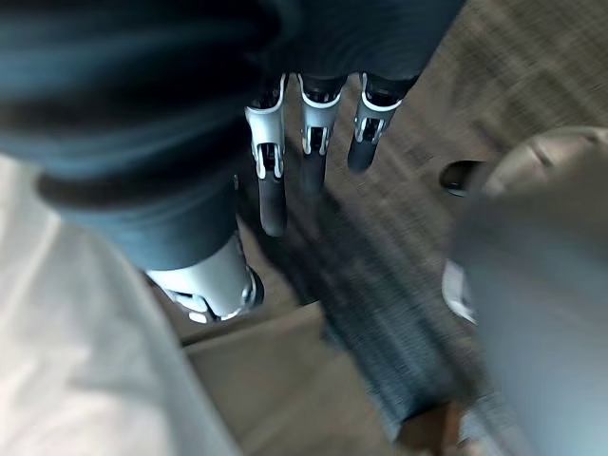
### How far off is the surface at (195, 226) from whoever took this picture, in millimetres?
Roughly 72 millimetres from the viewpoint.

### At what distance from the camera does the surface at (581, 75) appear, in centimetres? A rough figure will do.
Looks like 45 centimetres.

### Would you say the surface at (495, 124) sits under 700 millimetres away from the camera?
yes

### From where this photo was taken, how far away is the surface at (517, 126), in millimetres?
That's 504 millimetres.

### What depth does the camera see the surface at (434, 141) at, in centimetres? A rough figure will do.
The camera is 58 centimetres from the surface at (434, 141).

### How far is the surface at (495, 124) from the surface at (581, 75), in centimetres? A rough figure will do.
Roughly 14 centimetres in a straight line.

